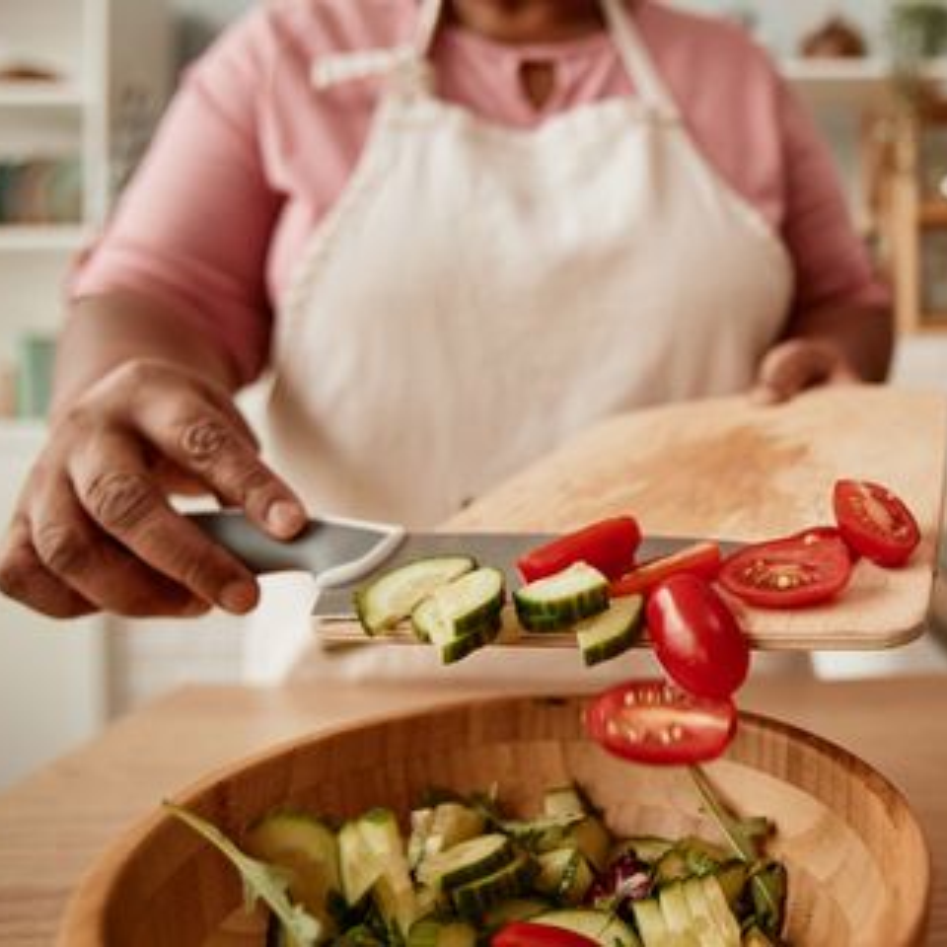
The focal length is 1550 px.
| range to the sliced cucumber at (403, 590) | 546 millimetres |
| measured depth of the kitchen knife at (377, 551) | 589 millimetres |
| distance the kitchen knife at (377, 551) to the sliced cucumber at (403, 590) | 48 millimetres |
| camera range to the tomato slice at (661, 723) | 528 millimetres |
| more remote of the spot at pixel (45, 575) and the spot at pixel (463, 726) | The spot at pixel (45, 575) |
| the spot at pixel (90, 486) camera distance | 646 millimetres |
